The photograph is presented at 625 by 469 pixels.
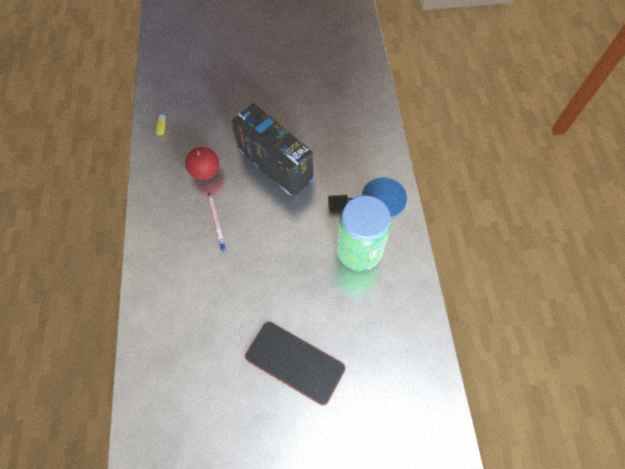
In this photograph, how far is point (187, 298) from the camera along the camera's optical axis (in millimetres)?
830

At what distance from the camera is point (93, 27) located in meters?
2.240

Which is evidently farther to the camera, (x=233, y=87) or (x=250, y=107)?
(x=233, y=87)

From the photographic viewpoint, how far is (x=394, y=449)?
0.724 meters

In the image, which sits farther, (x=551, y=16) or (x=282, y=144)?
(x=551, y=16)

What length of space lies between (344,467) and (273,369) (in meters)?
0.181

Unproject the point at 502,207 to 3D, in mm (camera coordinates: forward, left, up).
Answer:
(1805, -724, 103)

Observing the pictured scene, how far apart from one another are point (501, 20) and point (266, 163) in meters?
1.873

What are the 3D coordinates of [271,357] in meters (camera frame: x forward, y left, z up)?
(0.777, 0.067, -0.202)

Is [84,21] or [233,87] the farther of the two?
[84,21]

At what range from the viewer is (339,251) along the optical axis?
82.9 centimetres

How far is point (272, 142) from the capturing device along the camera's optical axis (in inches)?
33.57

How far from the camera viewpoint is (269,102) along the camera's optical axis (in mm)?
1016

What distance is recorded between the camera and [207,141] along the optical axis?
3.199 ft

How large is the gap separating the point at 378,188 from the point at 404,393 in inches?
14.89

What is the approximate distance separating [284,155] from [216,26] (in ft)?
1.579

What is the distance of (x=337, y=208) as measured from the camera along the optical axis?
34.94 inches
